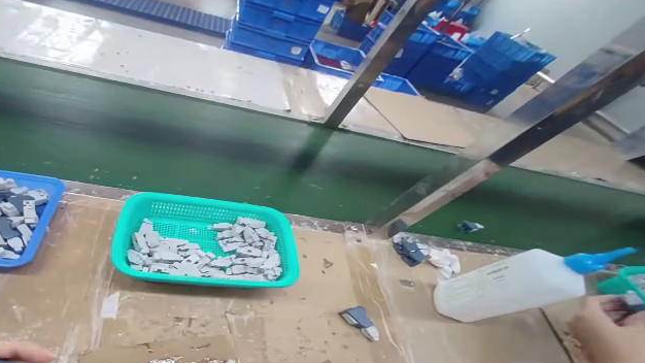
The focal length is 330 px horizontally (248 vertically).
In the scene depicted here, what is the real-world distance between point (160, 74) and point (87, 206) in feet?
1.775

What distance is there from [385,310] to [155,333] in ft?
1.030

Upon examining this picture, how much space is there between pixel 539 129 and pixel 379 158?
1.436 feet

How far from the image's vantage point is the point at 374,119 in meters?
1.073

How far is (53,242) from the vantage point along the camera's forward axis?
30.9cm

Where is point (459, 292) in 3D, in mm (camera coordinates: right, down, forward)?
(180, 199, 487)

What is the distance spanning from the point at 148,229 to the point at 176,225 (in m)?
0.042

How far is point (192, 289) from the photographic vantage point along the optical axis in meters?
0.341

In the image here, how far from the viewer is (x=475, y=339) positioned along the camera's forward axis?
498 millimetres

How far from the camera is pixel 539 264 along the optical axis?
45.9 cm

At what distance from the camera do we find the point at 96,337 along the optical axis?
0.243 meters

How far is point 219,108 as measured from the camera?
30.14 inches

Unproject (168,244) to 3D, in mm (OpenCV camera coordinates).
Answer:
(-180, 95, 360)

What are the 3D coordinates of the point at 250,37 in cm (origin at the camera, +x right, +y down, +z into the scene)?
(-39.8, -96.2, 194.3)

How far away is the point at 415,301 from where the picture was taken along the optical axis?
50.8 cm

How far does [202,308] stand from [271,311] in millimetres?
87

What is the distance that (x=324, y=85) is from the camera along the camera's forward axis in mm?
1182

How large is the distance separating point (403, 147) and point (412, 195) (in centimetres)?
46.9

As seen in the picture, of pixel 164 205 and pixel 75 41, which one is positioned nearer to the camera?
pixel 164 205
